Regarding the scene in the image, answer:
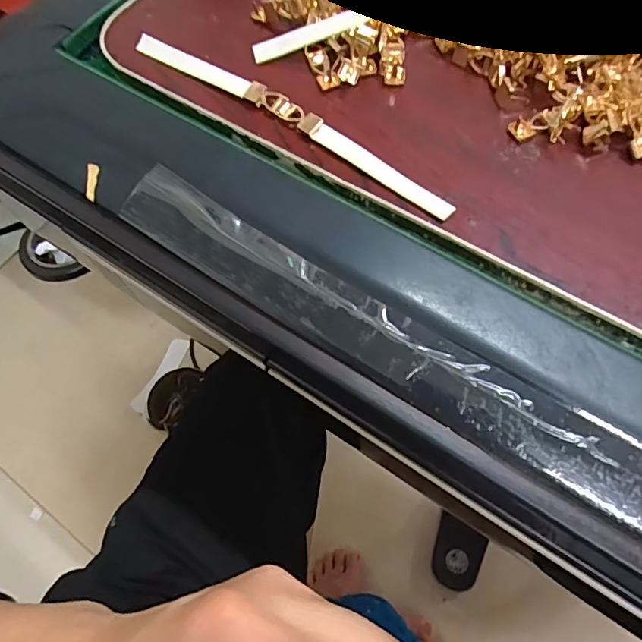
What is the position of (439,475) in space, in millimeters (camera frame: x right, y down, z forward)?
(58, 75, 237)

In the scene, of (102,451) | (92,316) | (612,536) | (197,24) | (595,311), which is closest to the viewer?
(612,536)

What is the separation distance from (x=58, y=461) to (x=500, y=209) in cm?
101.3

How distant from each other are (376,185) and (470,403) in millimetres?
117

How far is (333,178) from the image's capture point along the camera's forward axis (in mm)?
253

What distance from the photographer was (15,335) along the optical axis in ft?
3.594

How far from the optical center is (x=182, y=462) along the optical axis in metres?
0.503

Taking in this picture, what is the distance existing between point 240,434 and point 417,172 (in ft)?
1.197

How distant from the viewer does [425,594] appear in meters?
0.843

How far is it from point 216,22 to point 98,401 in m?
0.886

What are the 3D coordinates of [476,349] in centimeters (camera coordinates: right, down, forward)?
(6.7, 1.2, 21.1)

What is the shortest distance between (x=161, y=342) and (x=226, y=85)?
0.812 m

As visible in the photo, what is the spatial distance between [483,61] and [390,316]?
0.163m

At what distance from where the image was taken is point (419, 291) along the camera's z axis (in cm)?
22.4

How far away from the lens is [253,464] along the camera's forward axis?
1.649ft

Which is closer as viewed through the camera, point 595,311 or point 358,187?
point 595,311

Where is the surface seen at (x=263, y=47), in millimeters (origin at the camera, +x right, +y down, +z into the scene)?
(-34, -161, 287)

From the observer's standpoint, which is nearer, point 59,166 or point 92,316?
point 59,166

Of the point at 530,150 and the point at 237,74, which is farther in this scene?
the point at 237,74

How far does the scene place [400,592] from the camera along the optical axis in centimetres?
85.6

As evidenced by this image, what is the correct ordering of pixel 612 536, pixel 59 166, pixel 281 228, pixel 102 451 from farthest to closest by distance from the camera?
1. pixel 102 451
2. pixel 59 166
3. pixel 281 228
4. pixel 612 536

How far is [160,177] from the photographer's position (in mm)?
255

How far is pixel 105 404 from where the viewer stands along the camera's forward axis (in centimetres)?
101.1
